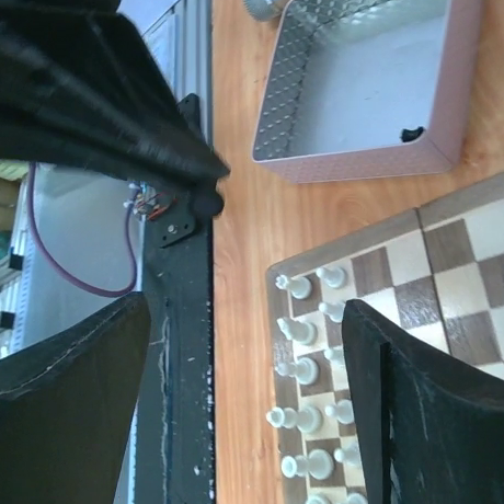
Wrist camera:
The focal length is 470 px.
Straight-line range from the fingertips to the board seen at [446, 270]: 7.7 inches.
